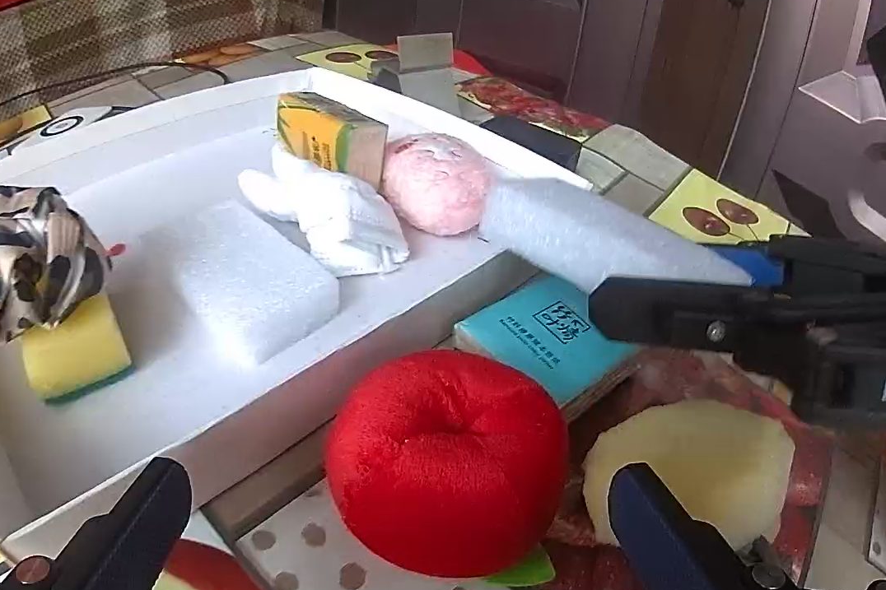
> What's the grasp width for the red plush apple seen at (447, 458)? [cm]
Approximately 6.3 centimetres
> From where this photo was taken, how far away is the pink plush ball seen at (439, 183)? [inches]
Approximately 9.4 inches
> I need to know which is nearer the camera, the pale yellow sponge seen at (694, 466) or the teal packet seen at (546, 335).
The pale yellow sponge
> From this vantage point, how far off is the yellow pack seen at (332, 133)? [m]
Approximately 0.239 metres
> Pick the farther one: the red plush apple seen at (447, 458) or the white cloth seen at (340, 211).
The white cloth
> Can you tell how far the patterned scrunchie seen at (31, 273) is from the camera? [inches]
Approximately 5.4 inches
